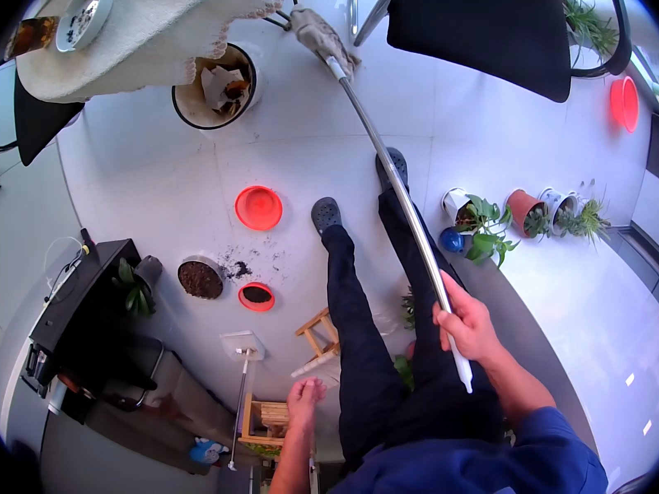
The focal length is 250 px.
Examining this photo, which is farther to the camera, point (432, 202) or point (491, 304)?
point (432, 202)

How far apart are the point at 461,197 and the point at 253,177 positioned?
2.457ft

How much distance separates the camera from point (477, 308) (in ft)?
1.020

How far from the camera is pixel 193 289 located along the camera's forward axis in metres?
1.003

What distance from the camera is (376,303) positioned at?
118.7cm

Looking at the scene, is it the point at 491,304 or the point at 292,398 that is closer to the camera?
the point at 292,398

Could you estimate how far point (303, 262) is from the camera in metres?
1.078

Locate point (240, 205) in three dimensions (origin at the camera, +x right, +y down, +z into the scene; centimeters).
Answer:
(-32.9, -15.3, 88.3)

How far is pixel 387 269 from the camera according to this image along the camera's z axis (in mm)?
1093

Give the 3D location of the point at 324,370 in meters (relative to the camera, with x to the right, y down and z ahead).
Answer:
(-0.028, 0.575, 1.076)

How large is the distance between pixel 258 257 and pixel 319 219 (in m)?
0.335

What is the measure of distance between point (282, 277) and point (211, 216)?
0.411m

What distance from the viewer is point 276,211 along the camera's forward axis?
2.910ft

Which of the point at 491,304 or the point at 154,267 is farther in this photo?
the point at 154,267

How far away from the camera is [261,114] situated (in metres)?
0.742

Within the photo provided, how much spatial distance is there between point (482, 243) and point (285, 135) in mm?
728

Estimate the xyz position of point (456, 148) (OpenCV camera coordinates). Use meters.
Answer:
(0.474, -0.369, 0.811)

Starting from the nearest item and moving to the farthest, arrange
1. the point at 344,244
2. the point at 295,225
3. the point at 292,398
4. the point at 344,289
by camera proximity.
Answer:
the point at 292,398, the point at 344,289, the point at 344,244, the point at 295,225

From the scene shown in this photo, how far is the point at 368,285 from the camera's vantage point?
3.721ft

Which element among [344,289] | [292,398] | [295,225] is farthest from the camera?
[295,225]

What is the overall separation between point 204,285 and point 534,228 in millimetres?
1431

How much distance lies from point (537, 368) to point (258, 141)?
1210 millimetres

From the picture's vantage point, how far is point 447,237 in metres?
0.962
